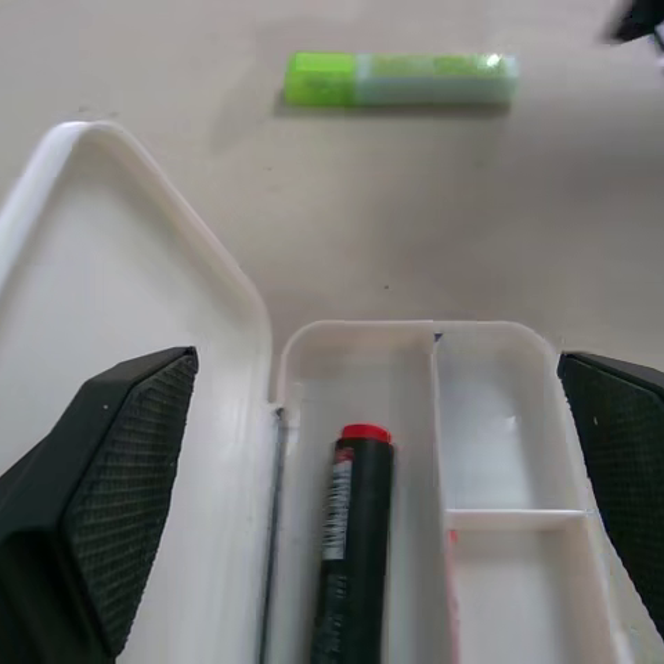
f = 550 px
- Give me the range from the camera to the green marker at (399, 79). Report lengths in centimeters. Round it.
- Somewhere near 27cm.
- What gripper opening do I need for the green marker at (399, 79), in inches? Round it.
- About 1in.
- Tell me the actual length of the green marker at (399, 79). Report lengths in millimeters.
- Around 116mm long.
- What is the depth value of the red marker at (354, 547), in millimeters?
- Approximately 153mm.
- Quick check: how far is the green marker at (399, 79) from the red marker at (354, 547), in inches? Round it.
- 9in
